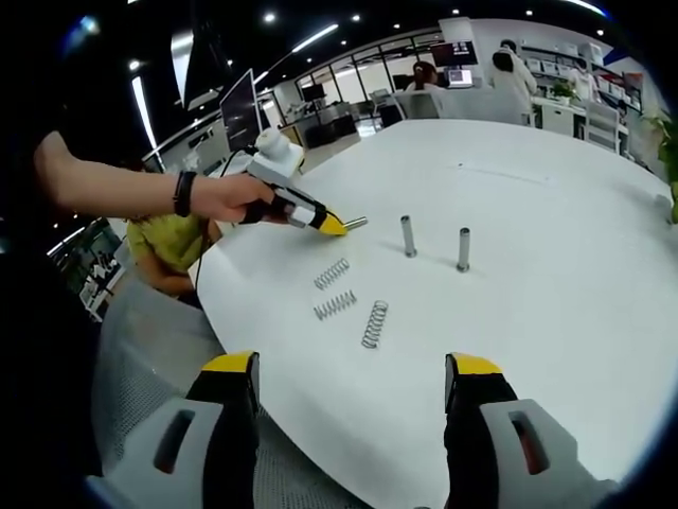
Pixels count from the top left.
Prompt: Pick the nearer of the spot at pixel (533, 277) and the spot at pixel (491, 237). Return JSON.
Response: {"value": "spot at pixel (533, 277)"}

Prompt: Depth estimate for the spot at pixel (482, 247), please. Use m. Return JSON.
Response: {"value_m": 0.263}

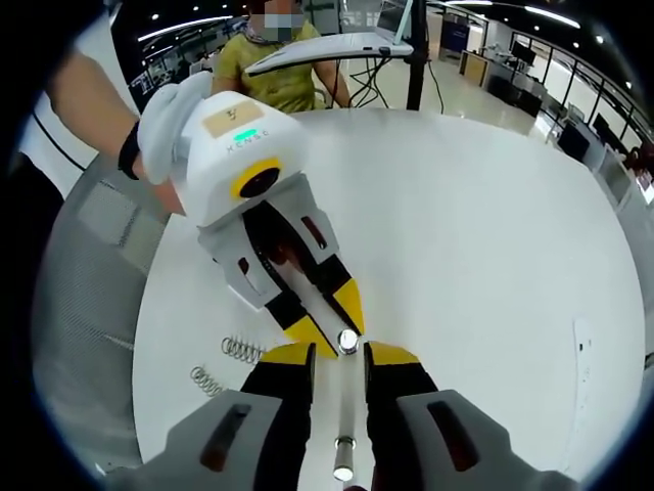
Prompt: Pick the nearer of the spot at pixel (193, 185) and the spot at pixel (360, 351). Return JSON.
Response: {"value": "spot at pixel (193, 185)"}

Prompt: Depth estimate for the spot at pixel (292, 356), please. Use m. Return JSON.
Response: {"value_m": 0.092}

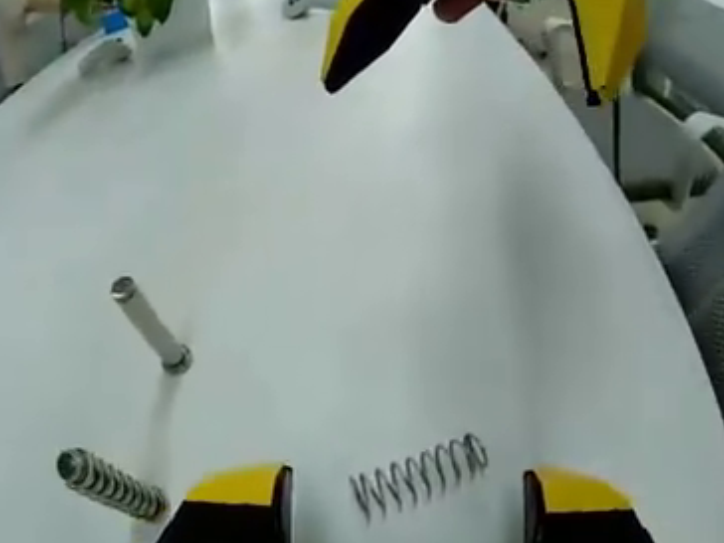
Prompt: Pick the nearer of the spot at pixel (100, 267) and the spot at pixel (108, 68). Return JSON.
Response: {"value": "spot at pixel (100, 267)"}

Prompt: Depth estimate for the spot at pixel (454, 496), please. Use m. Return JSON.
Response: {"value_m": 0.141}

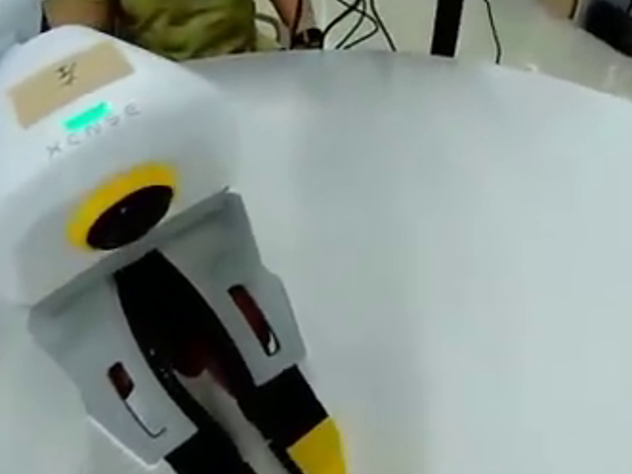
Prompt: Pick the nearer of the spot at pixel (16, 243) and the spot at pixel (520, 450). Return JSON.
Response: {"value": "spot at pixel (16, 243)"}

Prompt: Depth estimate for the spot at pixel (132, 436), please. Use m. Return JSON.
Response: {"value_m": 0.105}

